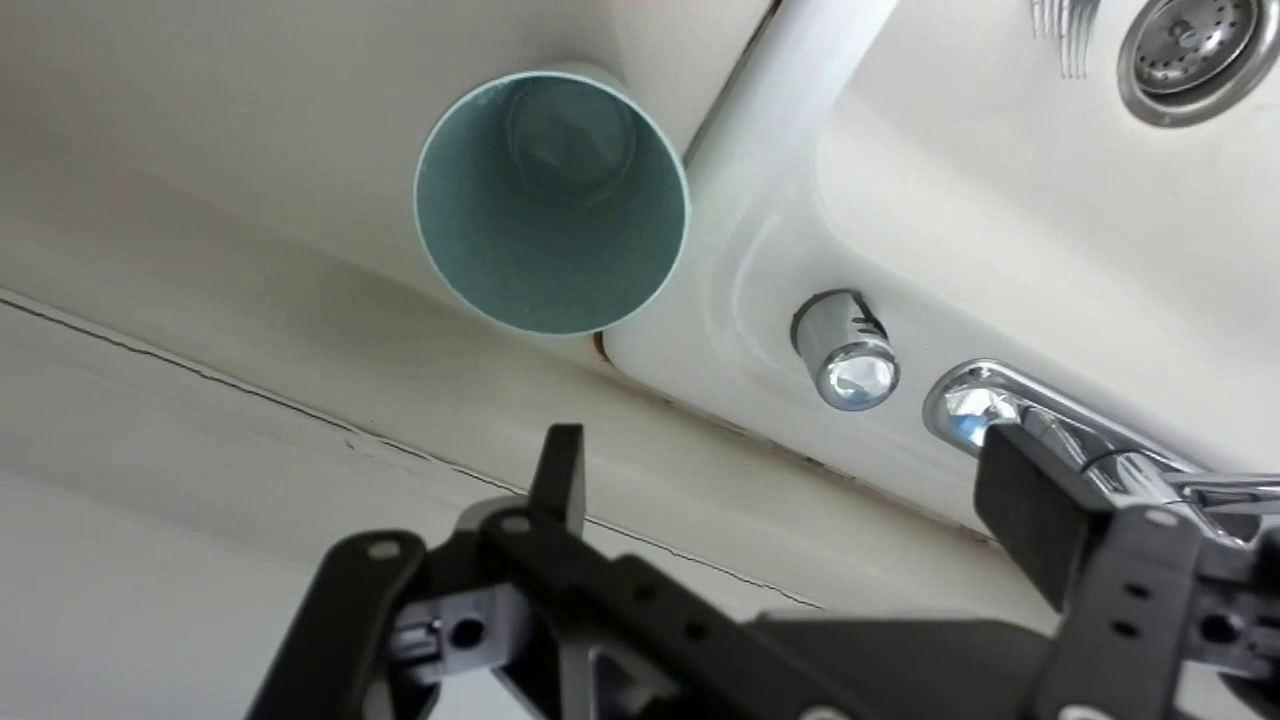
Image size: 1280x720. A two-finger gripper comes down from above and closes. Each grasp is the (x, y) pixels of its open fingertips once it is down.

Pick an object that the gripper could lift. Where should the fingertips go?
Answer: [[787, 375], [901, 317]]

